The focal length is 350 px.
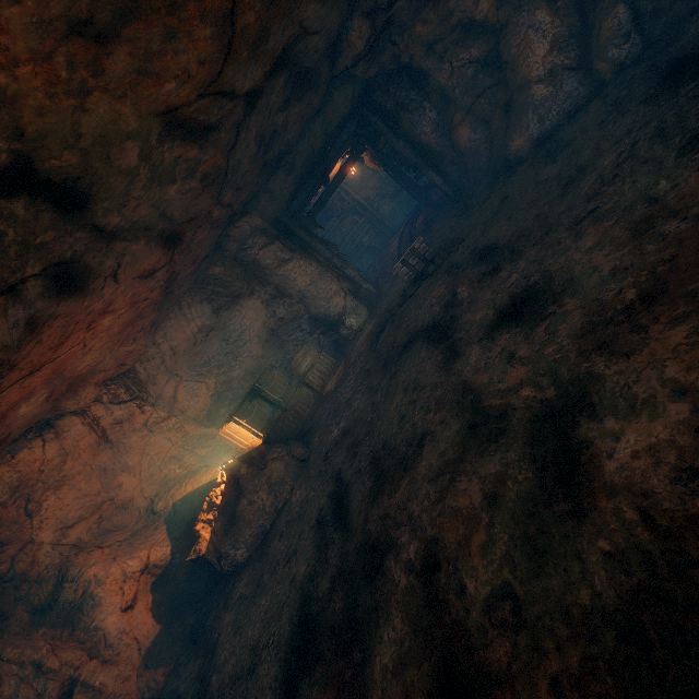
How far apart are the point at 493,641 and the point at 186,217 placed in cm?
737

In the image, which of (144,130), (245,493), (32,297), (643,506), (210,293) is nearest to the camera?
(643,506)

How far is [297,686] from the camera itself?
12.4 feet

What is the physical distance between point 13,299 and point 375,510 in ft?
15.9

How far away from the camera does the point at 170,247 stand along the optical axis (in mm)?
7039

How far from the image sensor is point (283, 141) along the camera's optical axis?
8.66 meters

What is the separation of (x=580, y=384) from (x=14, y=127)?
526 cm

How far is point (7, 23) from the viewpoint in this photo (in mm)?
2309

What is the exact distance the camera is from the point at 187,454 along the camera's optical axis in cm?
1107

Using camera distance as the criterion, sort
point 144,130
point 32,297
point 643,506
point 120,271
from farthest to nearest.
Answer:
point 120,271, point 32,297, point 144,130, point 643,506

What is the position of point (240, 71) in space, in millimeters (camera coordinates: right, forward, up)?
(-1307, 4203, 3343)

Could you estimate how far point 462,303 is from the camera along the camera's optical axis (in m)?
6.21

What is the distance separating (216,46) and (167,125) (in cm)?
105

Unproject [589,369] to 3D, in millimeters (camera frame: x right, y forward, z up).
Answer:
(2125, 3098, -179)

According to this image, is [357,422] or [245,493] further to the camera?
[245,493]

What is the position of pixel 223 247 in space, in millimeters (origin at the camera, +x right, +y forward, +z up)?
(-3925, 10875, 3178)

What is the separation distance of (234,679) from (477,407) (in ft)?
15.7

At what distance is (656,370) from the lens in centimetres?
257

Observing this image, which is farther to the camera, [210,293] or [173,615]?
[210,293]

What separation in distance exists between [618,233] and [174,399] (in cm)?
1171

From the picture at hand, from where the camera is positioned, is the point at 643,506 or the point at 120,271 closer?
the point at 643,506

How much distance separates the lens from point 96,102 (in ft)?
10.5

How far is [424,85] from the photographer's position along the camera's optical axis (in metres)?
10.1
